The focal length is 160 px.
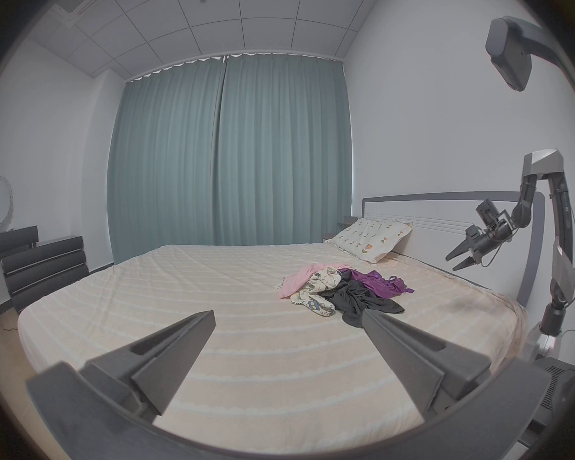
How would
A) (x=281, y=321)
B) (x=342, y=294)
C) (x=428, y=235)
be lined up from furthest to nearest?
(x=428, y=235) → (x=342, y=294) → (x=281, y=321)

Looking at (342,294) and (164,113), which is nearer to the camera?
(342,294)

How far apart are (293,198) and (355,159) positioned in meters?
0.858

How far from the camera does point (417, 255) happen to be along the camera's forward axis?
2.879ft

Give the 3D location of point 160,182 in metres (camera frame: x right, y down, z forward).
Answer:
(-1.535, -0.583, 1.627)

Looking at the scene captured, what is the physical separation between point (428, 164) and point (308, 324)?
44.03 inches

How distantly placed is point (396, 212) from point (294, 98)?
68.15 inches

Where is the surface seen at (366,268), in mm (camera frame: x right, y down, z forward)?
(455, 219, 874)

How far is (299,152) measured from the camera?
5.794 ft

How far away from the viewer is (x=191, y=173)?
166.1 cm

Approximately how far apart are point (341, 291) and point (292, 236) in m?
1.348

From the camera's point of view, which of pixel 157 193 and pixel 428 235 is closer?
pixel 428 235

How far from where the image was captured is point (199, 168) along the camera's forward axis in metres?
1.663

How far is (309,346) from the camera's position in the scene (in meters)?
0.355

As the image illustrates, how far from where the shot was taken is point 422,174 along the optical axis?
83.8 cm

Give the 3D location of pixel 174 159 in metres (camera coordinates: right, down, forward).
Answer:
(-1.337, -0.840, 1.613)

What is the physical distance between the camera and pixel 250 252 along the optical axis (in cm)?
125.7

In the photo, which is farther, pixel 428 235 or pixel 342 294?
pixel 428 235

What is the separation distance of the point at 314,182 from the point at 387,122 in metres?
0.980

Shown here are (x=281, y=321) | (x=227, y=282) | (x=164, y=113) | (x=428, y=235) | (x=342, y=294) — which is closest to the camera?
(x=281, y=321)

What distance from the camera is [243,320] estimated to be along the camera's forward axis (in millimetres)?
455

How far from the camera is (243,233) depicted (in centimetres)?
181.4

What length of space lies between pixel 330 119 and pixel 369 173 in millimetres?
889
